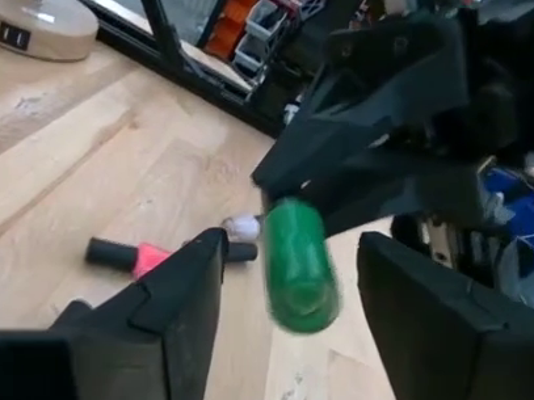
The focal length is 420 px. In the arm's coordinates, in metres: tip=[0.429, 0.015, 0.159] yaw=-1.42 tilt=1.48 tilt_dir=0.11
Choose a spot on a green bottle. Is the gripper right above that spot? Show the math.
Green bottle: at (303, 297)
Spot straight below the gripper: (276, 259)
Offset right in the image ≈ 0.005 m
Offset up in the image ≈ -0.013 m
Image right, in the arm's axes = (cos(yaw), sin(yaw)) = (cos(-1.42), sin(-1.42)) = (0.150, -0.989)
Image up, in the arm's axes = (-sin(yaw), cos(yaw)) = (0.989, 0.150)
Move = offset right × image right + offset up × image up = 0.005 × (0.150, -0.989) + (-0.013) × (0.989, 0.150) = (-0.012, -0.007) m
New position = tip + move = (0.429, 0.015) + (-0.012, -0.007) = (0.417, 0.008) m
Length of the move = √((-0.012)² + (-0.007)²) = 0.014 m
Lined up (within 0.02 m)? 0.014 < 0.02, so yes
